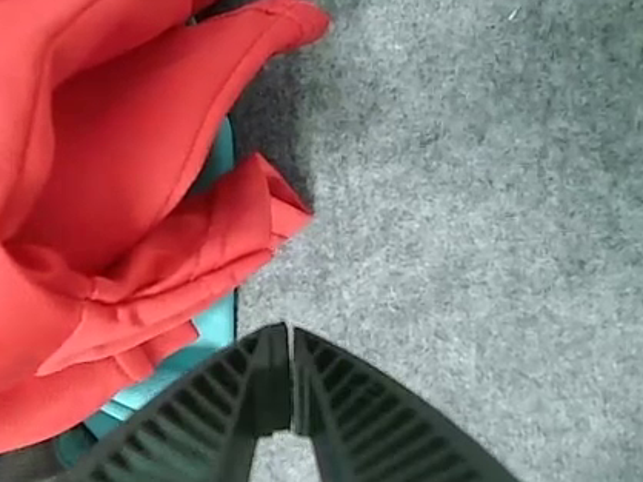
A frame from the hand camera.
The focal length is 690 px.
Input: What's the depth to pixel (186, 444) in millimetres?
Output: 99
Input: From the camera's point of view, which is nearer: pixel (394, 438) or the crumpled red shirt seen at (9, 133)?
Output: pixel (394, 438)
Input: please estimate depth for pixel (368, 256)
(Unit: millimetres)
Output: 246
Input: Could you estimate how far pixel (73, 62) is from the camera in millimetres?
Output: 142
